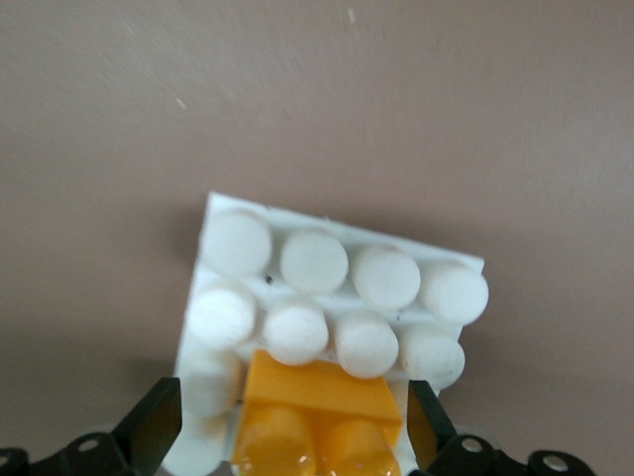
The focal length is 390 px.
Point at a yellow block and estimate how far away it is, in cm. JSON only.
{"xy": [317, 407], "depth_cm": 14.5}
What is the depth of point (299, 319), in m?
0.161
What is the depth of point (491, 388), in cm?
20.3
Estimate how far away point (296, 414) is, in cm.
14.2
